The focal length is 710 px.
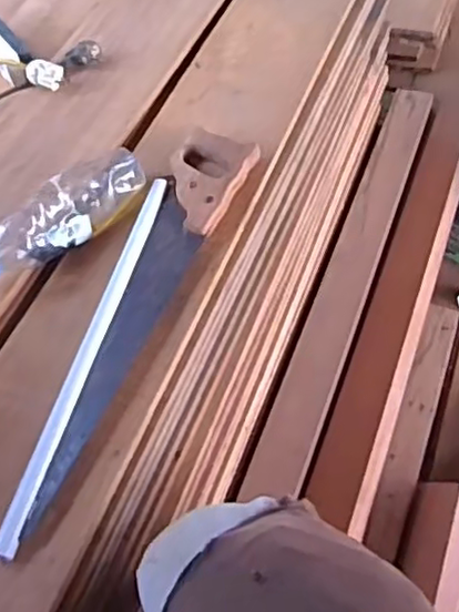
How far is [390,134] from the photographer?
3.901 feet

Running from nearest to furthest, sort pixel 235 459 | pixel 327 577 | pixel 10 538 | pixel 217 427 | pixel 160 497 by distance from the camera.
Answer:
pixel 327 577
pixel 10 538
pixel 160 497
pixel 217 427
pixel 235 459

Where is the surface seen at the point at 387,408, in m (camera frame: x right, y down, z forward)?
(0.209, 0.131, 0.943)

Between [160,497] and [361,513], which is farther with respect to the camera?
[361,513]

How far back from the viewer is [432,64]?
4.614 feet

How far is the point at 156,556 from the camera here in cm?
62.2

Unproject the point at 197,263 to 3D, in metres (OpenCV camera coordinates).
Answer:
(-0.034, -0.050, 0.788)

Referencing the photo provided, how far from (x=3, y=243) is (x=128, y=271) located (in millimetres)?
140

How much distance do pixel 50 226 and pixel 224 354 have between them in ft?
0.806

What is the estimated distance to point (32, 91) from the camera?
3.278 feet

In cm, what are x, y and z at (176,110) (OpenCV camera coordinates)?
(-7.1, -26.7, 93.8)

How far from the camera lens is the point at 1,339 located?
78.9 centimetres

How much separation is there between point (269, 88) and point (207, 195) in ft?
0.731

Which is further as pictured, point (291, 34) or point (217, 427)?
point (291, 34)

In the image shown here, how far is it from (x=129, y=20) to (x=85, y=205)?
39.9cm

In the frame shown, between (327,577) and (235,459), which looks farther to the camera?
(235,459)

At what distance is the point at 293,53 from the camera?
38.95 inches

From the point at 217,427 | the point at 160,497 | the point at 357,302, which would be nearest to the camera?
the point at 160,497

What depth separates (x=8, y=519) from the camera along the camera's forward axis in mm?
668

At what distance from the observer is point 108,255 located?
82.2 cm

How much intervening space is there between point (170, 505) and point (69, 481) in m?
0.121

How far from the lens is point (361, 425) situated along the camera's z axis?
0.928m

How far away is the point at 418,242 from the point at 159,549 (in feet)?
2.075
